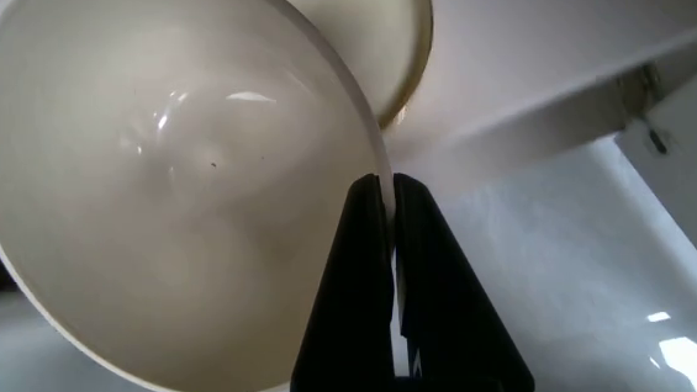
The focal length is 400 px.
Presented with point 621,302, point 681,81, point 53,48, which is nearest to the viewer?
point 53,48

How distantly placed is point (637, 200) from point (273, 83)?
0.54 meters

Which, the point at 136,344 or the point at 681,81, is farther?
the point at 681,81

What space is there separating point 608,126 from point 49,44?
47.3 cm

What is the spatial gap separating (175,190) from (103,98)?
4.5cm

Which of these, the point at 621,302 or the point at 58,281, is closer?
the point at 58,281

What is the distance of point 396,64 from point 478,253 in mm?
420

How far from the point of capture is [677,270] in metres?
0.49

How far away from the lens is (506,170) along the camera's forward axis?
18.35 inches

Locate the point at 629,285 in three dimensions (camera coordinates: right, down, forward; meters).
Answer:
(0.366, 0.116, 0.511)

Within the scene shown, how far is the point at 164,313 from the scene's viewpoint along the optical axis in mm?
162

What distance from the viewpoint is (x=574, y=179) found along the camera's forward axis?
54.1 cm

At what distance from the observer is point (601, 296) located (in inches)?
20.68

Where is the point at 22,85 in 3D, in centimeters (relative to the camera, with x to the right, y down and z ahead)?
(-10.8, -3.7, 13.6)

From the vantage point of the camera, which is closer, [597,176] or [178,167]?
[178,167]

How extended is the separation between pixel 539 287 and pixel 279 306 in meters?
0.51

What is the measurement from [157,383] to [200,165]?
86 mm

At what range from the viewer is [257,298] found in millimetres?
161

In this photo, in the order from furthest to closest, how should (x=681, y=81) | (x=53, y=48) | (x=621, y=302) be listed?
(x=621, y=302), (x=681, y=81), (x=53, y=48)

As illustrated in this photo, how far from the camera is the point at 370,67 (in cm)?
25.3

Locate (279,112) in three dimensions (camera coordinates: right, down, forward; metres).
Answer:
(-0.027, -0.033, 0.158)

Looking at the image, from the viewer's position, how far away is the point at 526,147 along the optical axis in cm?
45.6

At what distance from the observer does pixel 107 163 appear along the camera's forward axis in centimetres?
16.4
